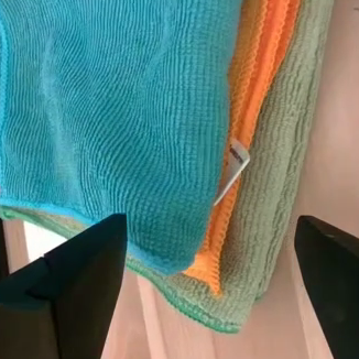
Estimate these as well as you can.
Operator: Fingertips to the orange towel located at (250, 85), what's the distance? A rough figure will do.
Robot: About 2 inches.
Operator: do i go right to grab the pale sage towel located at (290, 188)?
Robot: Yes.
Operator: Which way is the teal towel located at (115, 99) from the gripper, left or right?
Robot: Left.
Operator: how far forward along the approach axis is the teal towel located at (115, 99) relative to the finger tips
A rough figure will do.
Robot: About 2 inches.
